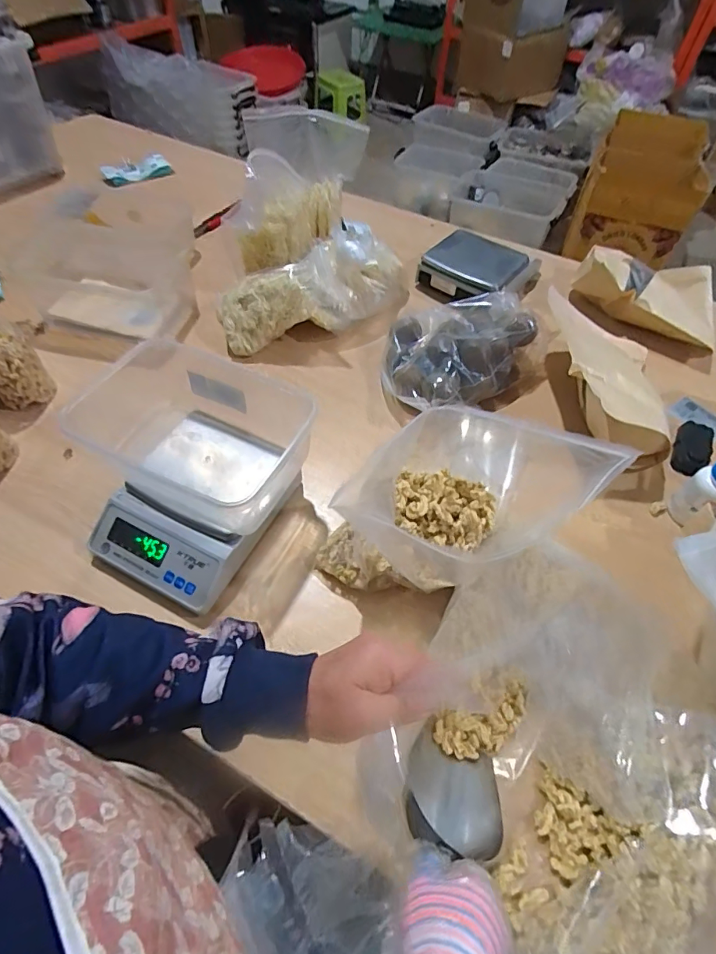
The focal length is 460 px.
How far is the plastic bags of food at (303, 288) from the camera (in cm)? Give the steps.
Endpoints: (227, 348), (398, 258)
Actual size ≈ 36.5 cm
Size in the image = √((398 - 227)² + (348 - 258)²) = 193 px
Depth = focal length · actual size / size in the image = 460 · 36.5 / 193 = 87.0 cm
